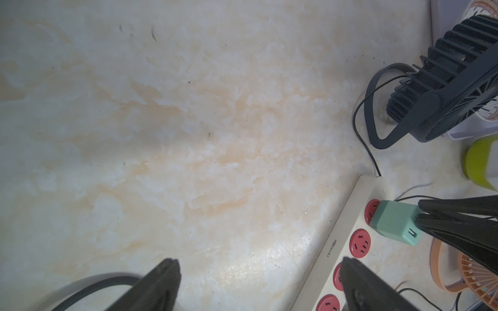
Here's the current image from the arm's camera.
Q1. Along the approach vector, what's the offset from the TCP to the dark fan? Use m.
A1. 0.134

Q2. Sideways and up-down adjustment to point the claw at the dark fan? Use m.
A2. right: 0.200, up: 0.067

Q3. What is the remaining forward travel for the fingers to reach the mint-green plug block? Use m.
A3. 0.100

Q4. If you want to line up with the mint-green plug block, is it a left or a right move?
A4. right

